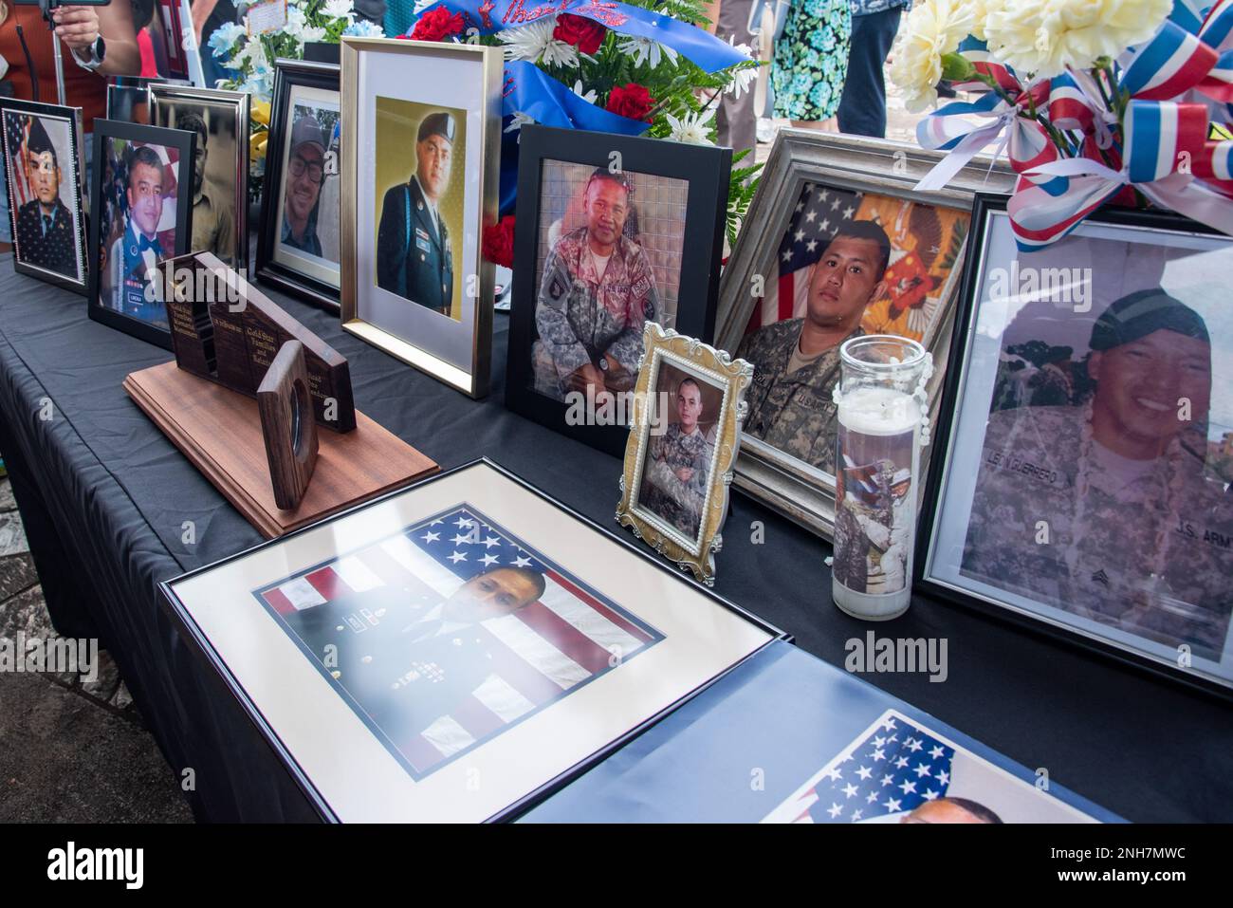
What is the Euclidean distance between the glass candle jar near (876, 472) and the black picture frame near (543, 788)? Give it in cm. Roughly is fine.

30 cm

How far are the spot at pixel (1098, 116) and the framed portrait photograph near (452, 644) from each other? Give it in cm. Roughly is fine.

54 cm

How much distance separates the camera from the black picture frame near (543, 788)? Give it in cm. Roughly is fine.

71 cm

The spot at pixel (1202, 751): less than 50 cm from camera? Reply YES or NO.

NO

dist the spot at pixel (1173, 769) to the spot at pixel (1202, 751)? Give it in cm. Roughly is fine.

2 cm

What depth does the camera see the framed portrait photograph near (452, 644) at? Give it in cm. Roughly is fine.

81 cm

How far into the scene is the glass candle jar, counting from the camera? Give it in cm. Roughly is fine.

80 cm

